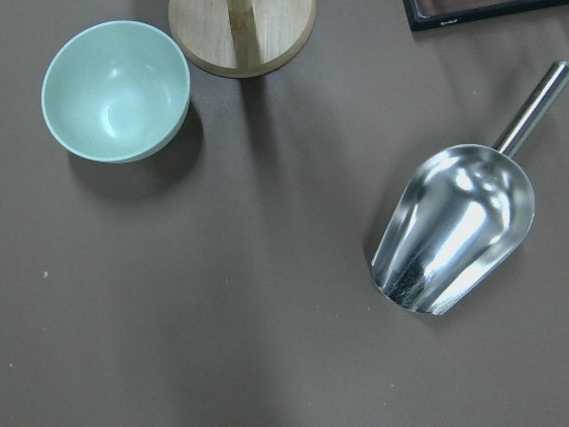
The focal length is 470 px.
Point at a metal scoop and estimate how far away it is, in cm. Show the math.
Position in the image: (462, 215)
Edges: (445, 148), (527, 230)
Size in pixels = √((527 − 445)² + (230 − 148)²) = 116 px
Real size ≈ 9.0 cm
Depth = focal length × real size / size in pixels = 470 × 9.0 / 116 = 36.5 cm
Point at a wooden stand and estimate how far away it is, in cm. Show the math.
Position in the image: (242, 2)
Edges: (169, 10), (315, 10)
Size in pixels = 315 − 169 = 146 px
Real size ≈ 14.7 cm
Depth = focal length × real size / size in pixels = 470 × 14.7 / 146 = 47.3 cm
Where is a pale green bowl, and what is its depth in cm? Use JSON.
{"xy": [117, 83], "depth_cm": 45.9}
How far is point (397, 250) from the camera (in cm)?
39.3
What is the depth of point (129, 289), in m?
0.426
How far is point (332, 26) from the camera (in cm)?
46.9
